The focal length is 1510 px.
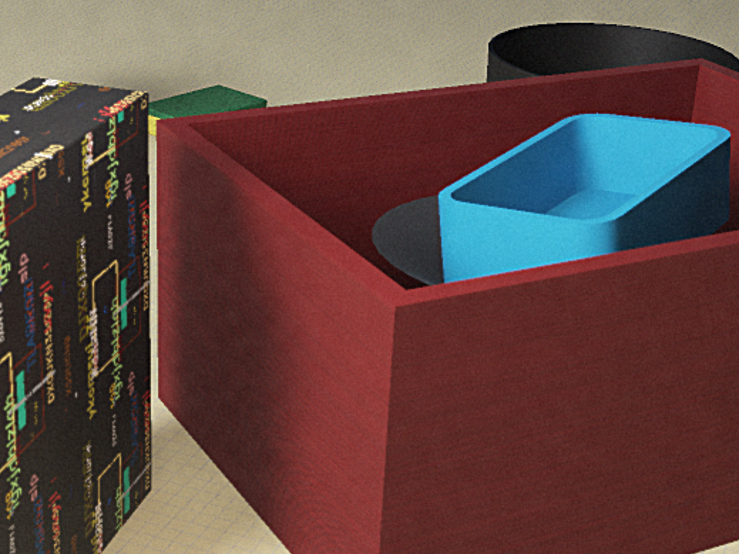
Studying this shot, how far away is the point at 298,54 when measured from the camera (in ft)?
5.20

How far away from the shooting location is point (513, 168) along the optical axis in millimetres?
817

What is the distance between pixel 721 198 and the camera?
2.683 ft

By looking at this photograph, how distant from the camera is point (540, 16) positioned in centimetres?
179.4

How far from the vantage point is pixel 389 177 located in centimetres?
88.7

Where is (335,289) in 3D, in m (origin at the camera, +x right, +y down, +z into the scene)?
(-0.015, 0.006, 0.652)

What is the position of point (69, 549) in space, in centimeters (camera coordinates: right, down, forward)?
(-13.9, 12.5, 69.1)

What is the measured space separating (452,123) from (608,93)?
0.12 meters

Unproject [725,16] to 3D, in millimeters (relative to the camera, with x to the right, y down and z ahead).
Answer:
(432, -317, 1840)

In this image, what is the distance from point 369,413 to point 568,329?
9.5cm

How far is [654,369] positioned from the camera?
69.5cm

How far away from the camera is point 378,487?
645 millimetres

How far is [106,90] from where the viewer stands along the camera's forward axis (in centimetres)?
69.9

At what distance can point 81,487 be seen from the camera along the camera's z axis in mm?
695
